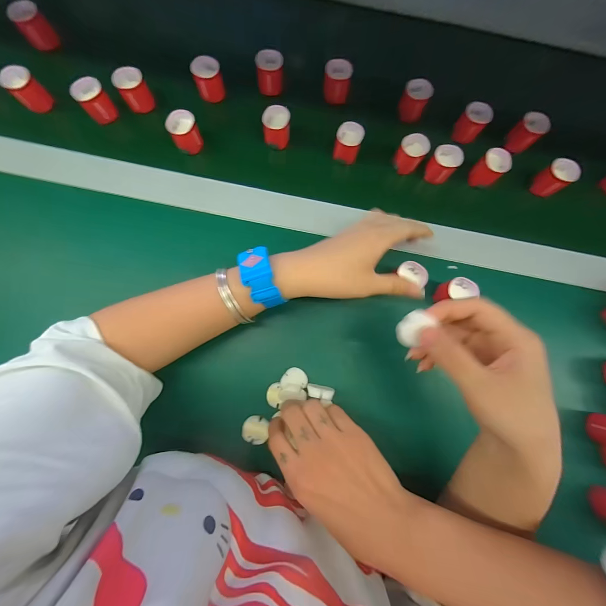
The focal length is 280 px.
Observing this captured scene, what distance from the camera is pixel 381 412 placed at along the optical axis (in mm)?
324

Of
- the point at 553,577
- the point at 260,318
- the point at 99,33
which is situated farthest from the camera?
the point at 99,33

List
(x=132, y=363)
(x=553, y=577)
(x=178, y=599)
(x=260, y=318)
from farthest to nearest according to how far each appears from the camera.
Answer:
1. (x=260, y=318)
2. (x=132, y=363)
3. (x=553, y=577)
4. (x=178, y=599)

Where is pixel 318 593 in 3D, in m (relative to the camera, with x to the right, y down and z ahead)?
(0.011, 0.203, 0.199)

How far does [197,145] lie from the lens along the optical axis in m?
0.341

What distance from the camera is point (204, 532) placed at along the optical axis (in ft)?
0.584

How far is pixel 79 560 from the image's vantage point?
0.132m

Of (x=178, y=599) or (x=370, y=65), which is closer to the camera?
(x=178, y=599)

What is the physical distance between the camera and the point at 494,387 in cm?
18.7

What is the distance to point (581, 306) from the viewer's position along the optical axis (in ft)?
1.105

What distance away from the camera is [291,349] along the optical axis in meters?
0.336

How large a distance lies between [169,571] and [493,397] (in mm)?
215

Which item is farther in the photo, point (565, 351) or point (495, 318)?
point (565, 351)

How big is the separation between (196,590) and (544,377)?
243 millimetres

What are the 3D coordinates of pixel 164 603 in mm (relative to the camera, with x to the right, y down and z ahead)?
(-68, 147, 139)

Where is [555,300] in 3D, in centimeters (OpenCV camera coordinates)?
(31.4, -0.4, 35.4)

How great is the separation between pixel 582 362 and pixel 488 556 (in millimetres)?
289

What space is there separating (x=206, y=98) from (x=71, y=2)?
1003 millimetres

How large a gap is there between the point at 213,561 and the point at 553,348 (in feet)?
1.414

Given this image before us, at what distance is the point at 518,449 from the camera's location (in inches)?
7.48

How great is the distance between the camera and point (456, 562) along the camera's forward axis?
0.182 meters

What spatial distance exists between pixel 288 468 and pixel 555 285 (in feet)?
1.249

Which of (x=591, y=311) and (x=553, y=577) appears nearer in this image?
(x=553, y=577)
